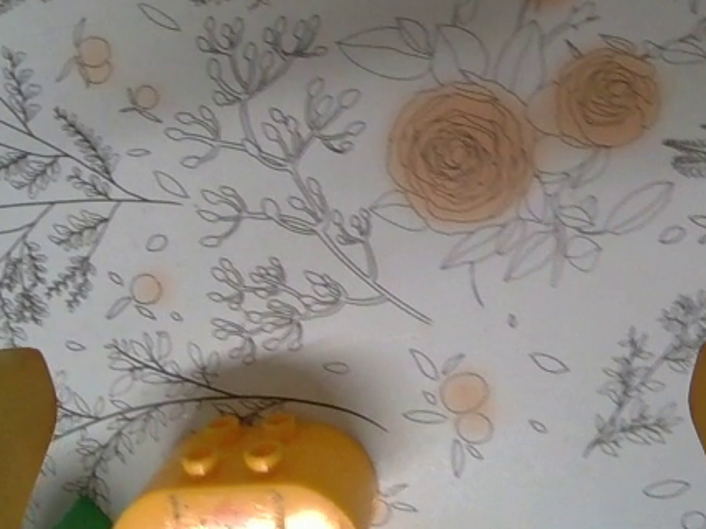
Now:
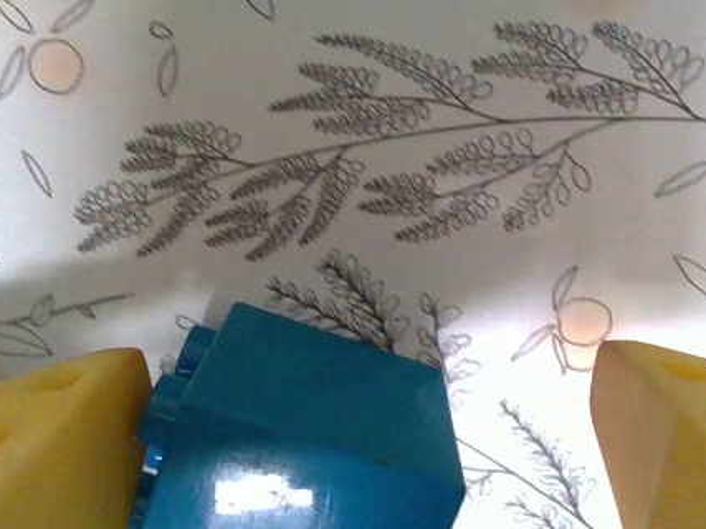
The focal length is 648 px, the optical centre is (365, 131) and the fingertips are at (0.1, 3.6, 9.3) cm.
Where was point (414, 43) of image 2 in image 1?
out of view
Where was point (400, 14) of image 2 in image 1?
out of view
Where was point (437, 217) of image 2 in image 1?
[4, 0]
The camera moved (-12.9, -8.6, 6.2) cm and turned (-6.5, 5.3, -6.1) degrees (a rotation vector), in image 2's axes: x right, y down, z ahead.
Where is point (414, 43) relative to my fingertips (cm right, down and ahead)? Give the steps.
In image 1: out of view, so can't triangulate
Depth ~ 10.5 cm
Right of the camera = (x - centre x) * depth / focal length = (414 - 365) * 10.5 / 648 = 0.8 cm
Down from the camera = (y - centre y) * depth / focal length = (43 - 131) * 10.5 / 648 = -1.4 cm
From the fingertips = (right, down, depth) - fingertips = (0.8, -1.4, 10.5) - (0.1, 3.6, 9.3) = (0.7, -5.0, 1.2) cm
If I closed now, would that point be between the fingertips? no
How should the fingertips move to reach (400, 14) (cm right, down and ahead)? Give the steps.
In image 1: out of view, so can't triangulate
Depth ~ 10.5 cm
Right of the camera = (x - centre x) * depth / focal length = (400 - 365) * 10.5 / 648 = 0.6 cm
Down from the camera = (y - centre y) * depth / focal length = (14 - 131) * 10.5 / 648 = -1.9 cm
From the fingertips = (right, down, depth) - fingertips = (0.6, -1.9, 10.5) - (0.1, 3.6, 9.3) = (0.5, -5.5, 1.2) cm
If I closed now, would that point be between the fingertips? no
